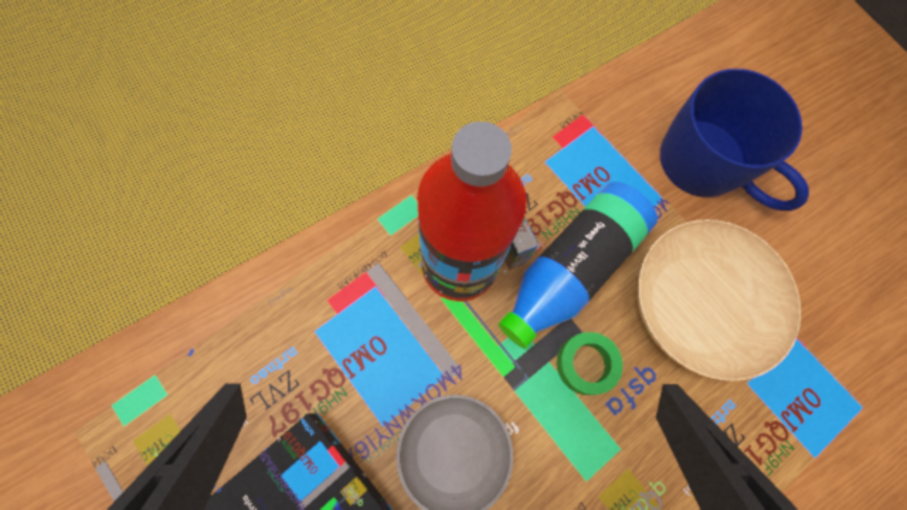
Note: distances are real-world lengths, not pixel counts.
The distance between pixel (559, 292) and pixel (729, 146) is 25.2 centimeters.
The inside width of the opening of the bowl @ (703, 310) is 13.2 centimeters.
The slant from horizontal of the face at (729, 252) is 43°.
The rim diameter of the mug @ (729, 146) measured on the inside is 9.0 centimeters.
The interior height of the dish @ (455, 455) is 2.1 centimeters.
